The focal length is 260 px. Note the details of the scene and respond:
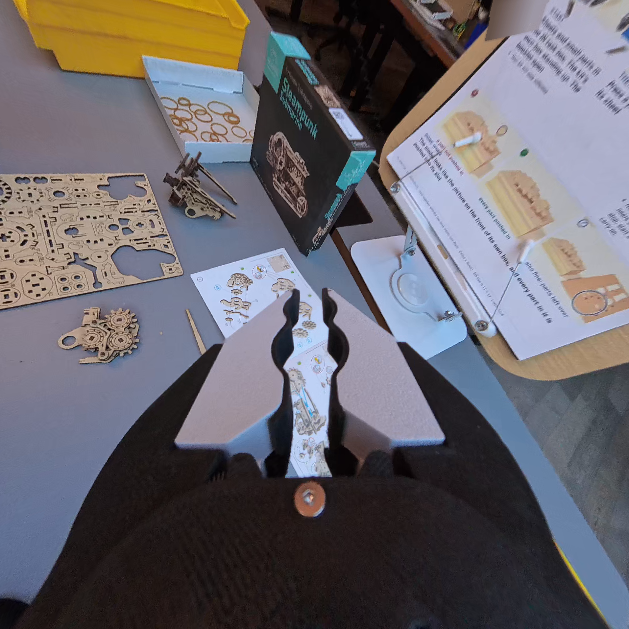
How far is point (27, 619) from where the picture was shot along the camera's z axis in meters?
0.04

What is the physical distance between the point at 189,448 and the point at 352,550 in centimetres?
4.1

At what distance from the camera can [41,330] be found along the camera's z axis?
251mm

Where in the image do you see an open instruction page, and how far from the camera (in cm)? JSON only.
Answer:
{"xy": [511, 203], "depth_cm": 26.9}

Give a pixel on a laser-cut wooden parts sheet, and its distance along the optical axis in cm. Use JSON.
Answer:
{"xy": [77, 237], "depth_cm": 29.5}

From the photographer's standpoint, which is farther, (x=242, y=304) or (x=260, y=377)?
(x=242, y=304)

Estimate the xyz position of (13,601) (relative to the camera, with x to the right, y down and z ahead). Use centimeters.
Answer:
(-20.8, 19.8, 18.2)

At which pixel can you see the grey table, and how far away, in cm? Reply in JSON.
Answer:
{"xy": [67, 425], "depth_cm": 23.1}

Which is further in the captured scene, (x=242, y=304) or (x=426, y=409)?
(x=242, y=304)

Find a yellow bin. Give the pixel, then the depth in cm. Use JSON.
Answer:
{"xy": [135, 33], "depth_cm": 38.2}

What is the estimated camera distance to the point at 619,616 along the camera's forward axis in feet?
1.18

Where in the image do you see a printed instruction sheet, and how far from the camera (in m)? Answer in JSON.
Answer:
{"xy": [258, 296], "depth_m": 0.351}

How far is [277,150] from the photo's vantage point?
1.207ft

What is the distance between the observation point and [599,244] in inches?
9.15

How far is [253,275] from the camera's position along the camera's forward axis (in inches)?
14.30

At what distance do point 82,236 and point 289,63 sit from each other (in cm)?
30.2

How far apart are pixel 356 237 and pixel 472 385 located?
1.037 feet

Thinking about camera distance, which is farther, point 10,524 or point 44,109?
point 44,109

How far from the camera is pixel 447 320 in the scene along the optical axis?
0.45 meters

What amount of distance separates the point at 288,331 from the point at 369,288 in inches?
13.44

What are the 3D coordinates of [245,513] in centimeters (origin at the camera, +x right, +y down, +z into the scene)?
(-1.3, 3.6, 4.8)

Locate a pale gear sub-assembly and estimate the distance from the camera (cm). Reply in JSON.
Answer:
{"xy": [101, 335], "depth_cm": 25.8}

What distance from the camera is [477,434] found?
0.215ft
